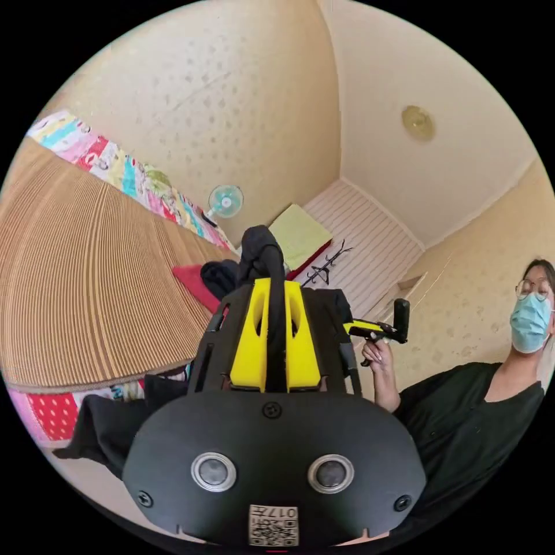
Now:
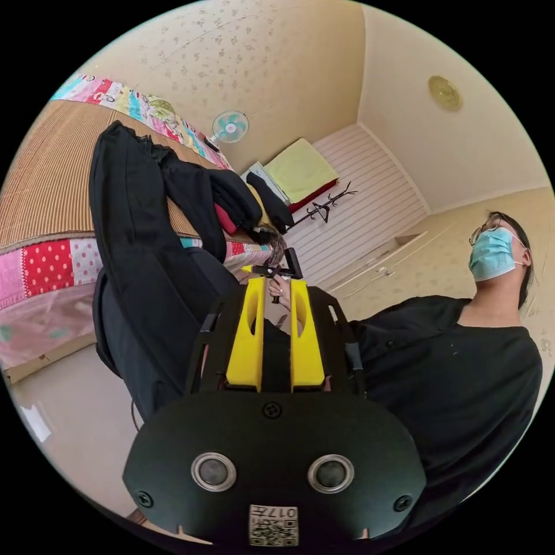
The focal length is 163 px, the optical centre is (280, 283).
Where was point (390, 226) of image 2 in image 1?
[390, 274]
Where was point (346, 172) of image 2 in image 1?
[338, 229]
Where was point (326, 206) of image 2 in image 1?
[325, 267]
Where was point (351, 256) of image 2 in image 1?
[357, 313]
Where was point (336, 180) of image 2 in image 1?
[331, 240]
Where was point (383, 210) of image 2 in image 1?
[379, 259]
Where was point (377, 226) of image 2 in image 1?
[377, 277]
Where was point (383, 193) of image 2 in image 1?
[376, 243]
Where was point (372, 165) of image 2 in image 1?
[361, 218]
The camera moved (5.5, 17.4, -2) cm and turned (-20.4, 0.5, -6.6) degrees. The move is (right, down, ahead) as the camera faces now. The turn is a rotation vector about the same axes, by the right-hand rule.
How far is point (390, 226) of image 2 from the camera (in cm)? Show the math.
Match in image 1: (390, 274)
Lens distortion: too large to triangulate
Depth ≈ 238.3 cm
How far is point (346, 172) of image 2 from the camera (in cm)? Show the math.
Match in image 1: (338, 229)
Lens distortion: too large to triangulate
Depth ≈ 232.5 cm
